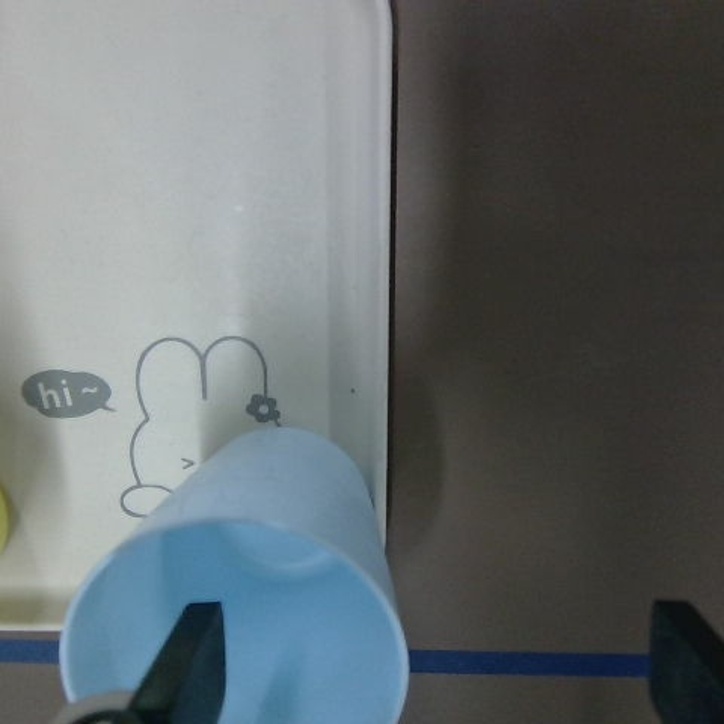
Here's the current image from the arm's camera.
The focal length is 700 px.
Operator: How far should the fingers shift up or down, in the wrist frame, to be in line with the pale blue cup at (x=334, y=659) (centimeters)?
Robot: 2.8 cm down
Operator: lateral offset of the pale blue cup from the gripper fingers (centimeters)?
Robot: 2.8 cm to the left
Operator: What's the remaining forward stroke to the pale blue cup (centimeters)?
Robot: Roughly 3.0 cm
